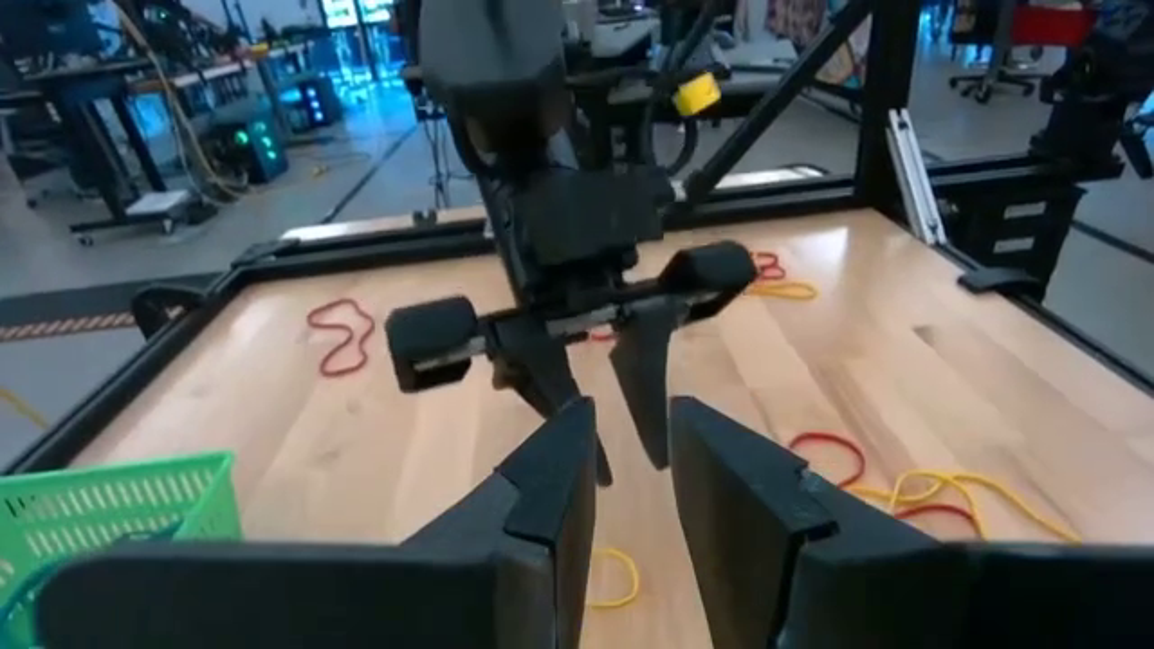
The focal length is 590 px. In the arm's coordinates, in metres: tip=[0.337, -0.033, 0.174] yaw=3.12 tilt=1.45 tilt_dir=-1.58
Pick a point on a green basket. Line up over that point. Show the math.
Green basket: pixel (74, 511)
Going straight down, the gripper lands: below the image
Error right in the image ≈ -0.312 m
Error up in the image ≈ 0.153 m
Image right, in the arm's axes = (cos(yaw), sin(yaw)) = (cos(3.12), sin(3.12)) = (-1.000, 0.022)
Image up, in the arm's axes = (-sin(yaw), cos(yaw)) = (-0.022, -1.000)
Move = error right · image right + error up · image up = -0.312 · (-1.000, 0.022) + 0.153 · (-0.022, -1.000) = (0.309, -0.160) m
Target = tip + move = (0.337, -0.033) + (0.309, -0.160) = (0.646, -0.193) m
Distance to move = √(0.309² + (-0.160)²) = 0.348 m
Lined up to begin with (within 0.02 m)? 0.348 ≥ 0.02, so no
